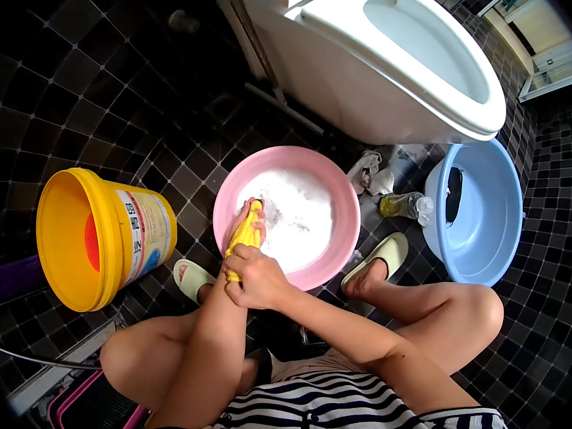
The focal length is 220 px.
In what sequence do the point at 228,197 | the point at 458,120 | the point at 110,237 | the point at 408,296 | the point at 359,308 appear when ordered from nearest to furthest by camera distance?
the point at 458,120, the point at 110,237, the point at 408,296, the point at 228,197, the point at 359,308

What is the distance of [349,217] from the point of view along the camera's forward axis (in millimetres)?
551

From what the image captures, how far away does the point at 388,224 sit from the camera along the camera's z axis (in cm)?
65.8

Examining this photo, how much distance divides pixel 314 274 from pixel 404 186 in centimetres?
42.5

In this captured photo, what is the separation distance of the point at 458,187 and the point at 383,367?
2.475 ft

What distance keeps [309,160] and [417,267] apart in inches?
21.34

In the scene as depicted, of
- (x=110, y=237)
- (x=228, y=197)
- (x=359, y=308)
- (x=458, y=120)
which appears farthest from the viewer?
(x=359, y=308)

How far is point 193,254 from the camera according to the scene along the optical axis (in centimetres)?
81.1

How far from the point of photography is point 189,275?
0.595 m

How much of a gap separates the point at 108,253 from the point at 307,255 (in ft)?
1.657

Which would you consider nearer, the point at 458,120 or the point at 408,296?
the point at 458,120

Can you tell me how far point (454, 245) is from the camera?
2.133ft

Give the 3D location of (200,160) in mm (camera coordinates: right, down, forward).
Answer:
(-262, -166, 630)

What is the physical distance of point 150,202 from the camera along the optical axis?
50.3 cm

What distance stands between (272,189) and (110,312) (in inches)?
31.24

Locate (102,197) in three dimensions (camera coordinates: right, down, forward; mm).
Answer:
(-339, -32, 301)

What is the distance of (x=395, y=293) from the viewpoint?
1.406 ft

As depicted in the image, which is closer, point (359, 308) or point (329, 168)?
point (329, 168)

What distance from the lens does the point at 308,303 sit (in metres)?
0.323

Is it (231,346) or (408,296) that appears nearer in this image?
(231,346)

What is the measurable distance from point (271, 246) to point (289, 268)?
81 mm

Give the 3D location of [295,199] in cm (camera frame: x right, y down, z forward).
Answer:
(2.7, -4.1, 60.4)

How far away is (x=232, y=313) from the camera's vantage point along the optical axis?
1.085 ft
